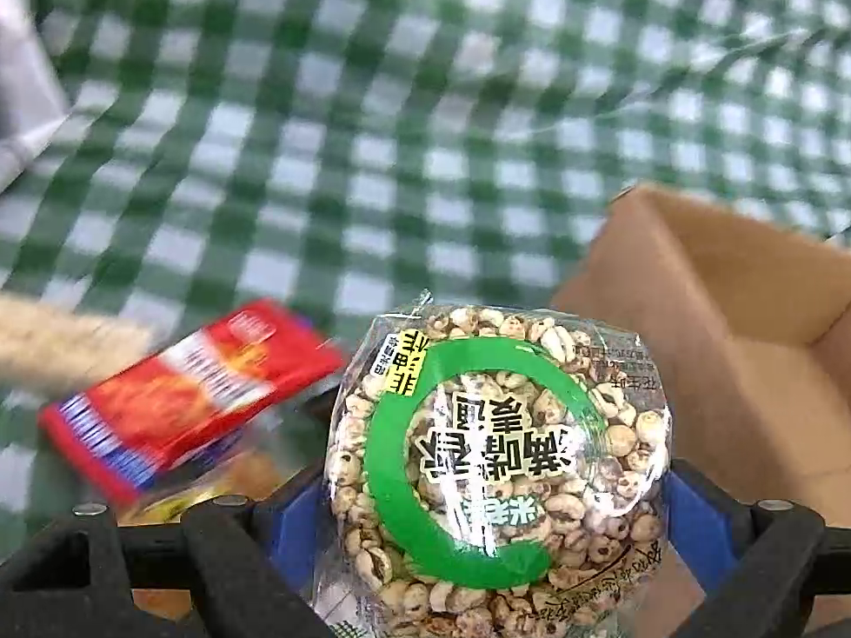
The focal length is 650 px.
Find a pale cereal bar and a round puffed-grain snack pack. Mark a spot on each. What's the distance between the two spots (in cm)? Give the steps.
Pale cereal bar: pixel (37, 335), depth ≈ 24.8 cm
Round puffed-grain snack pack: pixel (494, 474), depth ≈ 12.4 cm
Offset in the image plane ≈ 22.0 cm
Depth offset = 24.8 - 12.4 = 12.4 cm
Distance = √(offset in the image plane² + depth offset²) = √(22.0² + 12.4²) = 25.3 cm
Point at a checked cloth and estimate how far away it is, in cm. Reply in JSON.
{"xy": [437, 83], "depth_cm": 52.0}
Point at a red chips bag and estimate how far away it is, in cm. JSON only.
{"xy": [194, 395], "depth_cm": 26.2}
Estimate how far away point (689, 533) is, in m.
0.12
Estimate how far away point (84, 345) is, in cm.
25.8
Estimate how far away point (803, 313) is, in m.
0.49
